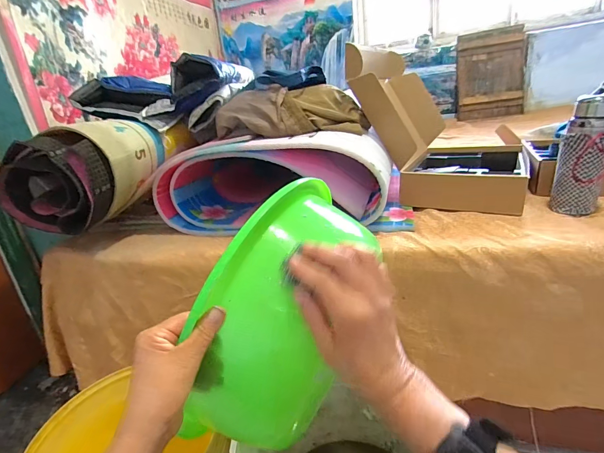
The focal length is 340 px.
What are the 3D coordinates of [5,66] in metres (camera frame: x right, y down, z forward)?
(-0.778, -0.420, 0.849)

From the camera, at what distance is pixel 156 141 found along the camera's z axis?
879mm

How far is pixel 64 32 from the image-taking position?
1.03 m

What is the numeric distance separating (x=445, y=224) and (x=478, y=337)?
0.23m

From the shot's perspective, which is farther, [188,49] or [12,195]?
[188,49]

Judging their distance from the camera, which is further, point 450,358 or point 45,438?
point 450,358

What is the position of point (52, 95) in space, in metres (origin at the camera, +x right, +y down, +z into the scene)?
(-0.752, -0.394, 0.984)

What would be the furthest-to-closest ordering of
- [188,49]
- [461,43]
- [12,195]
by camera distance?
[461,43] → [188,49] → [12,195]

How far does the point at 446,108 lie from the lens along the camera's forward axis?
2.18 meters

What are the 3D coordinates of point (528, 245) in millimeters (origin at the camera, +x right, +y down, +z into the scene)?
(395, 34, 614)

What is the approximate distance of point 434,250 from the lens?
2.098ft

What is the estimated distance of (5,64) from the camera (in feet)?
2.79

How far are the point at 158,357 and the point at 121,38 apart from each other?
1.42m

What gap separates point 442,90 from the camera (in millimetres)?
2148

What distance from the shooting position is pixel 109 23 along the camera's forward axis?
4.007 ft

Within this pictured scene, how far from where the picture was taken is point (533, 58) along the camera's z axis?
2094 millimetres

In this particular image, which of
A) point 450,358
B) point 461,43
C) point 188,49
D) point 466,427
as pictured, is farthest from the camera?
point 461,43

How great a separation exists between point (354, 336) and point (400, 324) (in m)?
0.45

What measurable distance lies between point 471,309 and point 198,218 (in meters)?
0.66

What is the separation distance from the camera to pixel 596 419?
0.68m

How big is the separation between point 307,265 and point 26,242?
1.16 meters

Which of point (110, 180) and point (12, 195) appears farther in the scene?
point (12, 195)

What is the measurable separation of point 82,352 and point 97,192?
512 mm
